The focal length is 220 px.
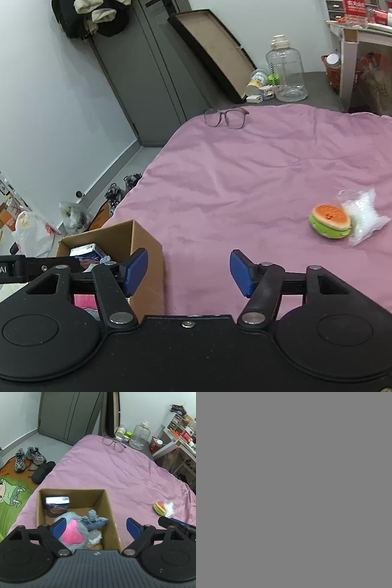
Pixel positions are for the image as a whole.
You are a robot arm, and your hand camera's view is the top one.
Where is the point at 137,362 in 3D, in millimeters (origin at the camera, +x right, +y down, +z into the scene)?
(-13, 38, 39)

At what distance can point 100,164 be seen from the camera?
1.464 m

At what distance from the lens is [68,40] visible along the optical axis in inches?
40.18

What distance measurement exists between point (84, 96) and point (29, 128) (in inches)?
17.14

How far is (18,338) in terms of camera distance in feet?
0.115

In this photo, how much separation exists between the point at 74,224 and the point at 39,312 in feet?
4.138

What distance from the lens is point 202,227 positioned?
37.6 centimetres

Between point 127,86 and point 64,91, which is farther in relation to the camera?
point 127,86

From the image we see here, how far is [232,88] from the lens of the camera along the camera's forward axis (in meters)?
0.735

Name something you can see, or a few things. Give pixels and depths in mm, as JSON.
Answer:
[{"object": "burger plush", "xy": [331, 222], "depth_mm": 257}, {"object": "box", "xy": [137, 241], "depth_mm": 276}]

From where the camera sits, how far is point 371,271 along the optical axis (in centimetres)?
21.1

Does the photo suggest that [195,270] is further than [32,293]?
Yes

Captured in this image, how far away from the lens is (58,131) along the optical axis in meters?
1.161

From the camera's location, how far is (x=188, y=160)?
52.1cm

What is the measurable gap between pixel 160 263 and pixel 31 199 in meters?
1.198

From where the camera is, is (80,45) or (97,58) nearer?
(80,45)

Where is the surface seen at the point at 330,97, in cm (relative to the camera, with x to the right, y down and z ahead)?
(46.2, -33.9, 61.7)

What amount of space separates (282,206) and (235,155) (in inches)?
6.85
